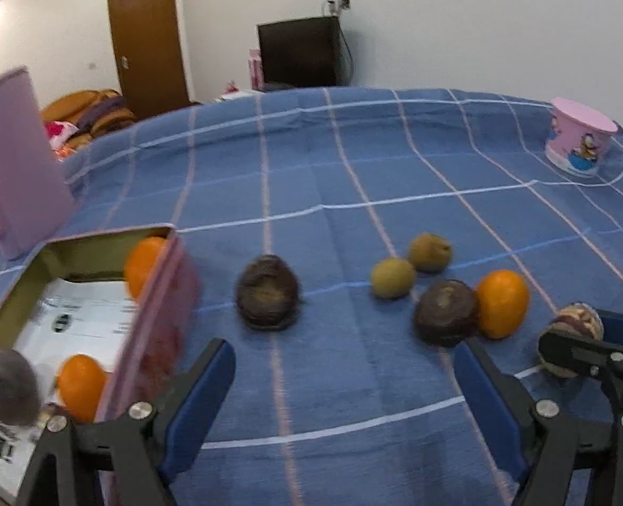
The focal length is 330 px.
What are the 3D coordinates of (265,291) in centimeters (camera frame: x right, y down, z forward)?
(-2.6, 2.1, 18.0)

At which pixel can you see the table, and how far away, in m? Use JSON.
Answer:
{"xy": [406, 147], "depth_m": 0.367}

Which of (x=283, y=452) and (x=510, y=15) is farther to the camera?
(x=510, y=15)

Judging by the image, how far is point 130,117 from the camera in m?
2.642

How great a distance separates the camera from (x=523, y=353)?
5.89 inches

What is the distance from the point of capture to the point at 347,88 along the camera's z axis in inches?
15.42

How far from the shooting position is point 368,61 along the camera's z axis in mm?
1406

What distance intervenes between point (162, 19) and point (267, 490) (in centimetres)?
459.7

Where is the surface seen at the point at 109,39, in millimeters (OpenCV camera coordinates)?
(-2517, -2549, 2710)

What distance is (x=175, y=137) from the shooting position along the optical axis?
14.71 inches

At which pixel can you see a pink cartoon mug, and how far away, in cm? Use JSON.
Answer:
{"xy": [579, 145], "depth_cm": 28.9}

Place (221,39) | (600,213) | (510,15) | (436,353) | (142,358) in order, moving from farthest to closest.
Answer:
1. (221,39)
2. (510,15)
3. (600,213)
4. (436,353)
5. (142,358)

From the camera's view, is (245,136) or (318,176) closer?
(318,176)

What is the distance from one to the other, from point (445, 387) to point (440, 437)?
0.028 metres

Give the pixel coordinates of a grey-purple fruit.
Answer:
[8,387]

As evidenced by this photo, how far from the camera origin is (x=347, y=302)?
0.196 m

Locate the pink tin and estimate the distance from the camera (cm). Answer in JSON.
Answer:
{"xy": [161, 313], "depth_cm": 15.9}

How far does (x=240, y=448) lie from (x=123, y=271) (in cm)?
16.8

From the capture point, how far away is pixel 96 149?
381 millimetres

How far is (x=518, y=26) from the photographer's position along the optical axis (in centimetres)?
73.1

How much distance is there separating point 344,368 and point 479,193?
0.737ft
